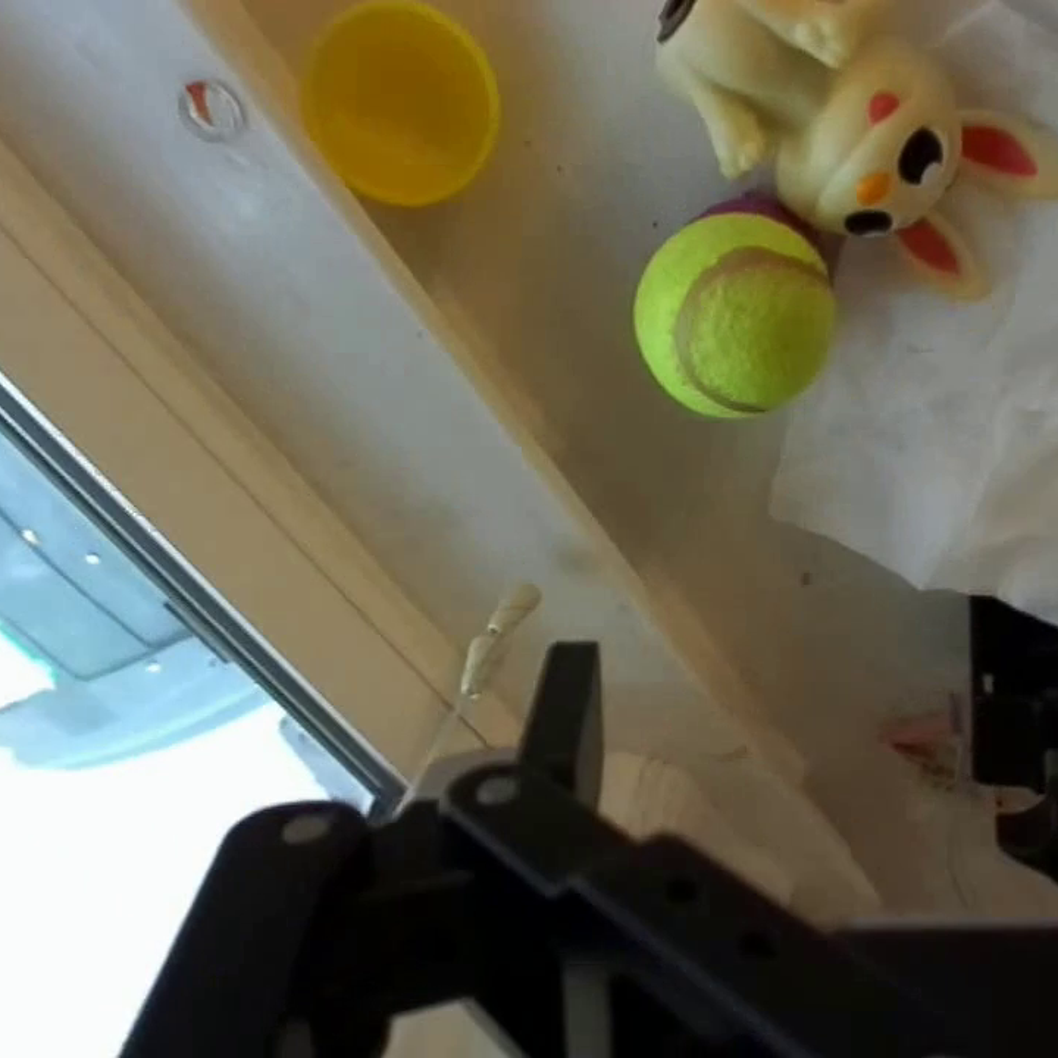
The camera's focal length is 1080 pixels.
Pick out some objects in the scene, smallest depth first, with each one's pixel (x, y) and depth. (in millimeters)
- yellow tennis ball: [735, 315], 312 mm
- yellow plastic cup: [398, 99], 353 mm

